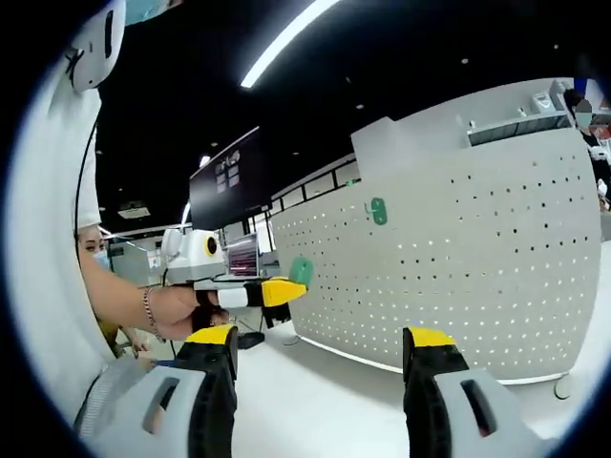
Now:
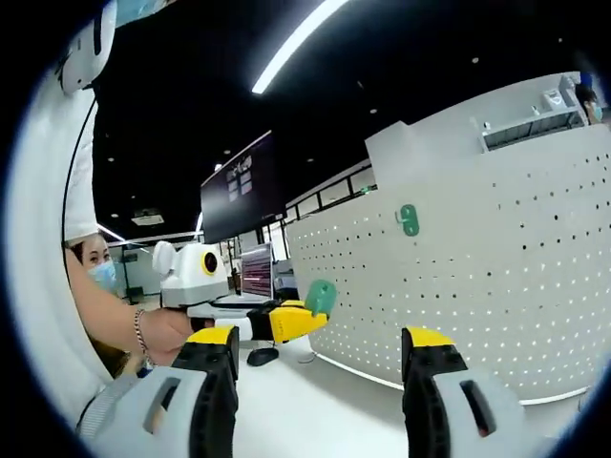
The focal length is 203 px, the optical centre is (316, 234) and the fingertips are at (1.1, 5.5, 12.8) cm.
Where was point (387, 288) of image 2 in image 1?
[361, 271]
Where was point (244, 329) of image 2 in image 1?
[241, 297]
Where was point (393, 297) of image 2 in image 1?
[367, 279]
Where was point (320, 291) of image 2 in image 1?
[301, 268]
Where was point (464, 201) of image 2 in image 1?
[428, 195]
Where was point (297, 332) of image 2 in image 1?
[282, 298]
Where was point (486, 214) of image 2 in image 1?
[448, 206]
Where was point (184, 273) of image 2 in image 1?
[191, 253]
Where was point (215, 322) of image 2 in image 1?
[218, 294]
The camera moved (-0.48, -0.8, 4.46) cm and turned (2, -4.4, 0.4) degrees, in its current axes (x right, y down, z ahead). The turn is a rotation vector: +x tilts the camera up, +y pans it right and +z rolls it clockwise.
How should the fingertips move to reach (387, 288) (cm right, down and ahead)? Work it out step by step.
In image 1: (361, 271)
Lens distortion: small
Without the rotation = (361, 271) rotated by (-2, 4.4, -0.4) degrees = (378, 279)
Disparity in x = 378 - 387 = -9 px, too small to triangulate
Estimated depth ≈ 30.5 cm
Right of the camera ≈ 11.3 cm
Down from the camera ≈ 8.7 cm
Offset = (right, down, depth) - fingertips = (11.3, 8.7, 30.5) - (1.1, 5.5, 12.8) = (10.2, 3.2, 17.7) cm
Between the fingers? no
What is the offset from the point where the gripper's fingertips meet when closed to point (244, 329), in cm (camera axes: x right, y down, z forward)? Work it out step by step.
In image 1: (241, 297)
Lens distortion: too large to triangulate
Estimated depth ≈ 15.2 cm
Right of the camera ≈ -6.2 cm
Down from the camera ≈ 8.1 cm
Offset = (right, down, depth) - fingertips = (-6.2, 8.1, 15.2) - (1.1, 5.5, 12.8) = (-7.3, 2.6, 2.4) cm
Between the fingers? no
